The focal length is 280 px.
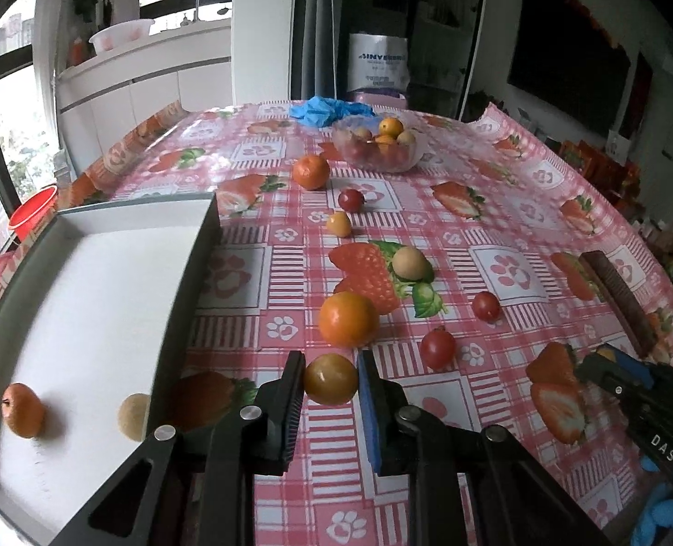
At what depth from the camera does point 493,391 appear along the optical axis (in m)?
0.16

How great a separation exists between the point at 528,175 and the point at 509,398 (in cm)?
47.3

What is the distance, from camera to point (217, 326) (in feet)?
0.58

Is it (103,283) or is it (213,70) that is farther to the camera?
(213,70)

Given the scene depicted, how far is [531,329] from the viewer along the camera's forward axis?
19.4cm

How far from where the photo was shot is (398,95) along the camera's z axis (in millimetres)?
1229

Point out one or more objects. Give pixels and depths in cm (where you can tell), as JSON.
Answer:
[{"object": "small yellow-orange tomato", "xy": [331, 379], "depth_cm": 10.6}, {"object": "red tomato", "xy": [438, 349], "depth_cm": 15.9}, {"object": "mandarin", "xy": [311, 172], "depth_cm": 28.6}, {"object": "white tray", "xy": [98, 293], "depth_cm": 17.8}, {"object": "yellow tomato", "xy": [339, 223], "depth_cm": 24.2}, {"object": "orange fruit", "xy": [24, 411]}]

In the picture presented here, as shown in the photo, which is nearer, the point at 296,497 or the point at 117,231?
the point at 296,497

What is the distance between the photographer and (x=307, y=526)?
0.10 m

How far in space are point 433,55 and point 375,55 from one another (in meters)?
0.64

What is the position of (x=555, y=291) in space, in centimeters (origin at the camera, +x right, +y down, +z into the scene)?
(22.6, 1.6, 23.0)

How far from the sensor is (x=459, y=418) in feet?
0.48

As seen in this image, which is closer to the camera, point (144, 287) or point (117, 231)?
point (144, 287)

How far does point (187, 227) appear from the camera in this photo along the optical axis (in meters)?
0.24

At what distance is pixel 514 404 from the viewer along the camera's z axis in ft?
0.49

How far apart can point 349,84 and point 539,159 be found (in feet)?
3.54

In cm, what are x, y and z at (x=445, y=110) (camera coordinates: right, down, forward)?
(73.8, -111.2, 161.1)

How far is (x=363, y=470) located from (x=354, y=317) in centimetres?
8.6
